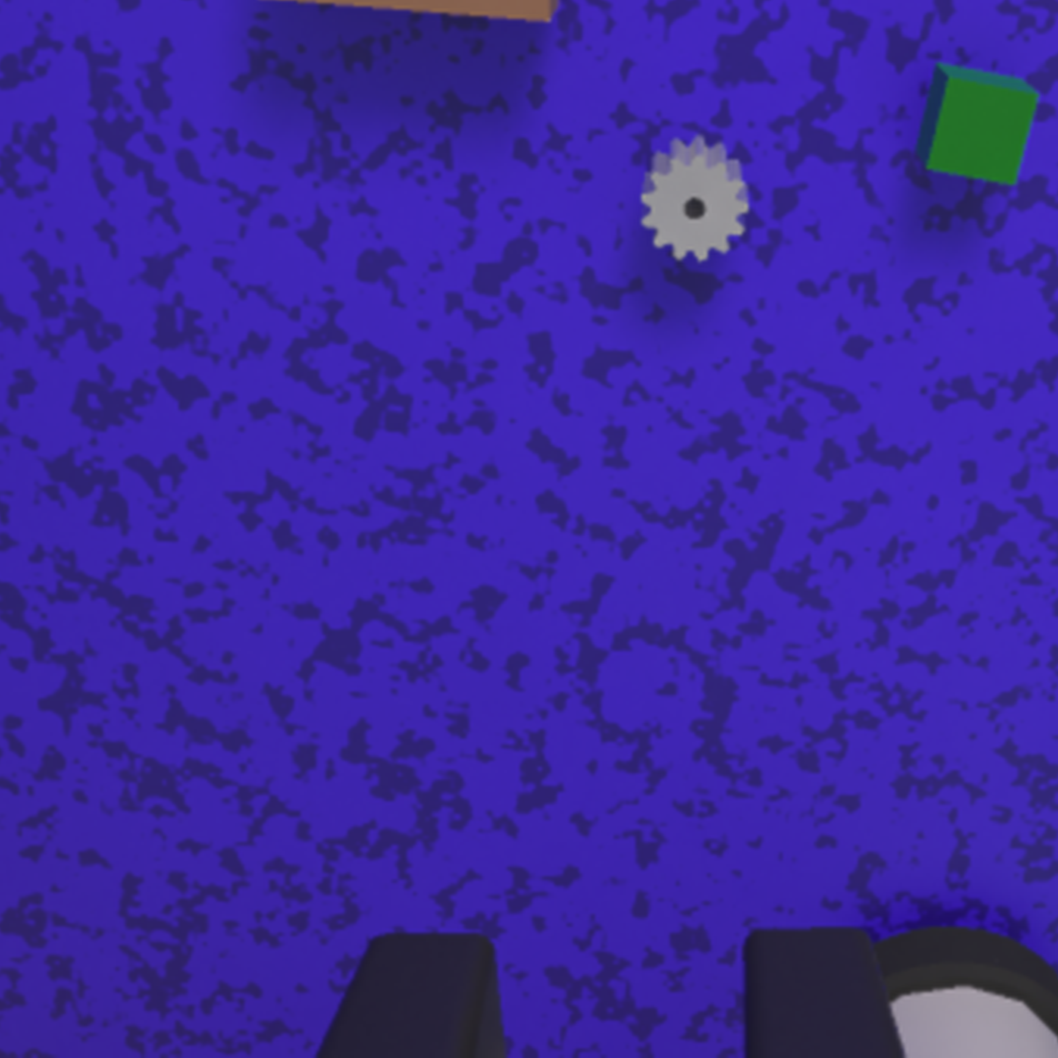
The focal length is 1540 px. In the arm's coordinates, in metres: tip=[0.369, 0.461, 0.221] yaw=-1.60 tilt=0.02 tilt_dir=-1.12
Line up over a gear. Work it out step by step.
Gear: pixel (693, 179)
Spot straight below the gripper: (674, 197)
Offset right in the picture ≈ 0.005 m
Offset up in the picture ≈ 0.004 m
Picture right, in the arm's axes = (cos(yaw), sin(yaw)) = (cos(-1.60), sin(-1.60)) = (-0.029, -1.000)
Picture up, in the arm's axes = (-sin(yaw), cos(yaw)) = (1.000, -0.029)
Move = offset right × picture right + offset up × picture up = 0.005 × (-0.029, -1.000) + 0.004 × (1.000, -0.029) = (0.004, -0.005) m
New position = tip + move = (0.369, 0.461) + (0.004, -0.005) = (0.373, 0.456) m
Length of the move = √(0.004² + (-0.005)²) = 0.006 m
Already lined up (within 0.02 m)? 0.006 < 0.02, so yes
